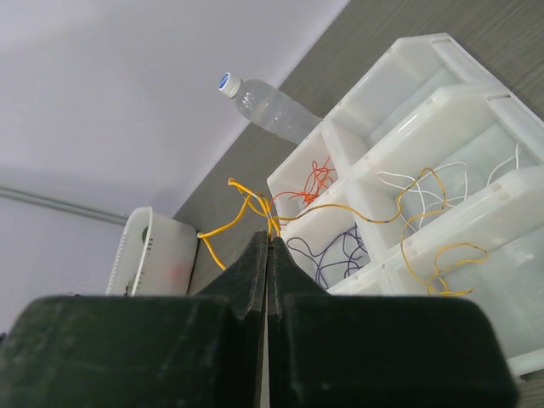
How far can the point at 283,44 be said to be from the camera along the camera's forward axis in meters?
0.75

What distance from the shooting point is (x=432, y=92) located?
438 millimetres

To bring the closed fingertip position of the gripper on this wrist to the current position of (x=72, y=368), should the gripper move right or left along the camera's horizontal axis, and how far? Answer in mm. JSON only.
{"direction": "left", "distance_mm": 16}

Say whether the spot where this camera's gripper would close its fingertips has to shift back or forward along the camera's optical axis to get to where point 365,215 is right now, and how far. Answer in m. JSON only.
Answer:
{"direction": "forward", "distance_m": 0.222}

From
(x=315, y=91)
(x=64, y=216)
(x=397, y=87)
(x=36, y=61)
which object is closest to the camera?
(x=397, y=87)

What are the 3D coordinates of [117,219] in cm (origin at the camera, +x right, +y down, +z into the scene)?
(-53.6, 5.5, 114.2)

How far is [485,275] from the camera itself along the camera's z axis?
32.7 centimetres

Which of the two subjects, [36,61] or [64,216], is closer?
[36,61]

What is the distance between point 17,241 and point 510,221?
113.7 centimetres

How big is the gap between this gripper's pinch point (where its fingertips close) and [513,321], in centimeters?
28.2

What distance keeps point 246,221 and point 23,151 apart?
0.66 meters

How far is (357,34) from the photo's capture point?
60.9 centimetres

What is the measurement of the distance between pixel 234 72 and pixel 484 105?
22.99 inches

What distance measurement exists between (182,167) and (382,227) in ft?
2.54

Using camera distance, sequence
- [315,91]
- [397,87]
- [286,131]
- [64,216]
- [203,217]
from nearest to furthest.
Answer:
1. [397,87]
2. [286,131]
3. [315,91]
4. [203,217]
5. [64,216]

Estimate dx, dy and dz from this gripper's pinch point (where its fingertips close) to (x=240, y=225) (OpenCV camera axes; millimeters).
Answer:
(-72, 32, 604)

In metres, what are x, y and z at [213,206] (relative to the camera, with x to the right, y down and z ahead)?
(-0.161, 0.007, 0.899)

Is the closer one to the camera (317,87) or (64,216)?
(317,87)

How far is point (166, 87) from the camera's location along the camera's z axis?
79.6 centimetres

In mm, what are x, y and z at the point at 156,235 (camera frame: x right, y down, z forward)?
(-284, 78, 809)

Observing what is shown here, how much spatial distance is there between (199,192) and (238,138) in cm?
22.6

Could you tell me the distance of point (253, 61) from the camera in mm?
771

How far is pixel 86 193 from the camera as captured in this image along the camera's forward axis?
105.1 cm

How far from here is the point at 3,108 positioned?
0.79 meters

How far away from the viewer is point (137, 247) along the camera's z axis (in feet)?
3.36

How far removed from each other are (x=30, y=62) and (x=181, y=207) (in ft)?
1.81

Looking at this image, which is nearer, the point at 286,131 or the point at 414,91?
the point at 414,91
